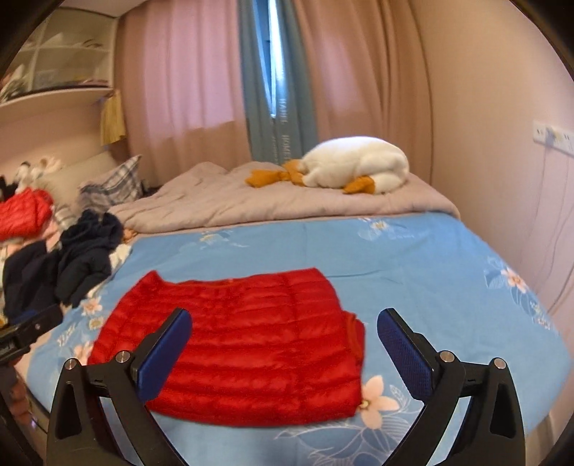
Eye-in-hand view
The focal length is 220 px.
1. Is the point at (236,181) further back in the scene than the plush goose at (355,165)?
Yes
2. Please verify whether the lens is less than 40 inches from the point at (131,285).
Yes
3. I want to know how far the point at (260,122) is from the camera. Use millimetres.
Depth: 1271 millimetres.
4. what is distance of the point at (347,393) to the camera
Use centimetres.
Roughly 19.6 centimetres.
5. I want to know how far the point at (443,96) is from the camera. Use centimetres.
Looks like 91.4 centimetres.
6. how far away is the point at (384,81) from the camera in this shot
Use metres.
Around 1.041 metres.
